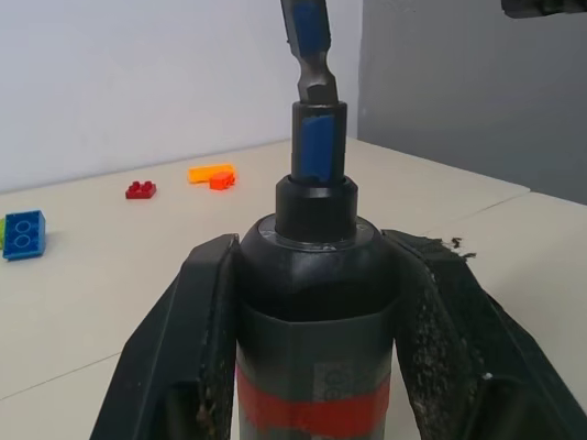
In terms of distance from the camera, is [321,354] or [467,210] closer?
[321,354]

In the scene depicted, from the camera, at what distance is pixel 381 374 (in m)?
0.09

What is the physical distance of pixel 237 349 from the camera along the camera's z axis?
9.1cm

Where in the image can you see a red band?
(308, 409)

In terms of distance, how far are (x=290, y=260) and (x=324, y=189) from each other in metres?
0.01

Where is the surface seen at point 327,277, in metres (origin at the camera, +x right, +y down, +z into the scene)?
(0.006, 0.010, 0.077)

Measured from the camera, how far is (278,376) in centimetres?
8.2

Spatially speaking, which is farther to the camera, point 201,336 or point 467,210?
point 467,210

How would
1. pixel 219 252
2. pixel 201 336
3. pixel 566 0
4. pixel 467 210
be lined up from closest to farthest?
pixel 201 336 → pixel 219 252 → pixel 566 0 → pixel 467 210

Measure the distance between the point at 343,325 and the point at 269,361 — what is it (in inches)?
0.63

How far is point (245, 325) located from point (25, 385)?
0.785 ft

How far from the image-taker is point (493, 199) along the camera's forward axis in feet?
1.73

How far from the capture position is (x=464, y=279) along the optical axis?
0.07 metres

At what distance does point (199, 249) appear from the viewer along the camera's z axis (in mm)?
88

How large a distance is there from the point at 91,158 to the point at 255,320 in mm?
603

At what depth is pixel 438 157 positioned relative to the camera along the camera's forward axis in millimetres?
742

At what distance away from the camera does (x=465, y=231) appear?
44.7 cm

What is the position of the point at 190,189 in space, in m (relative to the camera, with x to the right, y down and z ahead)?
(-0.135, -0.040, 0.567)
